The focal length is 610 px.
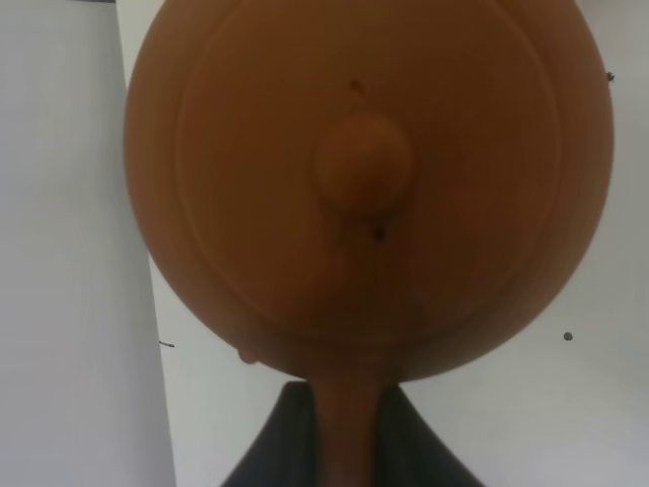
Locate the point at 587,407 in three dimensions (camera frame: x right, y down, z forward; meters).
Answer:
(0.107, 0.067, 0.252)

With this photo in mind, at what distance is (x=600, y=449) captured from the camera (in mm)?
253

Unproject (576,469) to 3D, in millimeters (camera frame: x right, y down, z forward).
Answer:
(106, 95, 260)

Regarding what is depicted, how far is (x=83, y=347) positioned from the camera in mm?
281

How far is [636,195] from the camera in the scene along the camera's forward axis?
219mm

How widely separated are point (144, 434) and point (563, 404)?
19.0 centimetres

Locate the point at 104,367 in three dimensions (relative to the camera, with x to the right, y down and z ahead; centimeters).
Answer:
(-10.0, 5.8, 28.5)

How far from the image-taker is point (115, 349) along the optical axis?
0.28m

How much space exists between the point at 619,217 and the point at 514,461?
0.11 meters

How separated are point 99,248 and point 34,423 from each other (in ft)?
0.28

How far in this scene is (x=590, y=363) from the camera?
246 mm

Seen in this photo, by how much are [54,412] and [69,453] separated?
0.80 inches

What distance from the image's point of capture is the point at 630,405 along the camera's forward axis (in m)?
0.24

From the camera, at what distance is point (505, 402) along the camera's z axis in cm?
26.7

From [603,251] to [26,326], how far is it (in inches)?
9.54

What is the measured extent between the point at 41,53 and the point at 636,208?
9.34 inches

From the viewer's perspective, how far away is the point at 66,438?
0.925 ft

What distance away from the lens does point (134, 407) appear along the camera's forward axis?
0.959 ft
